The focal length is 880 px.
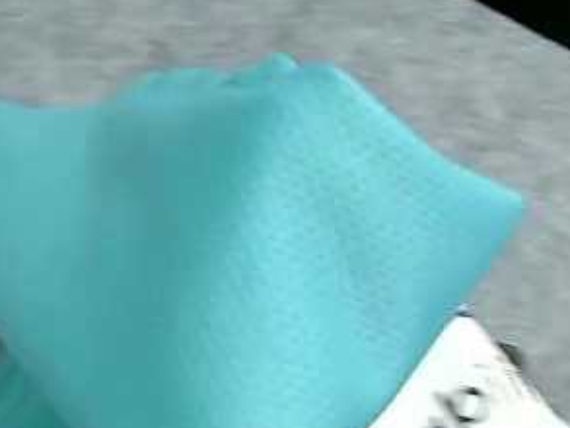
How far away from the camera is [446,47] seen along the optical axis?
0.35 m

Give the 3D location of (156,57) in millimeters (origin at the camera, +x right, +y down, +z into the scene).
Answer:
(-49, -59, 347)

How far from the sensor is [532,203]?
32.8 centimetres

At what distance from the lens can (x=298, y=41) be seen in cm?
34.9

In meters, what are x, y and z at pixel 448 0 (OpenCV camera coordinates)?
(0.064, -0.083, 0.354)

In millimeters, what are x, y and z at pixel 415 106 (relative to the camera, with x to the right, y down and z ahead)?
(50, -41, 340)

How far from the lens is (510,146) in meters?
0.34

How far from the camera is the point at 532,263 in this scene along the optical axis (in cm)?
32.0

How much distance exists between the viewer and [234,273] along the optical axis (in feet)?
0.38

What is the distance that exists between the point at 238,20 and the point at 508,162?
11.8 centimetres

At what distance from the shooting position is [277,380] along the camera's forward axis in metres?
0.11

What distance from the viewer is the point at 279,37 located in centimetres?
35.0

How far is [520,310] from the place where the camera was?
0.31 m

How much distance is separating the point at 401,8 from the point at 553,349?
0.472ft
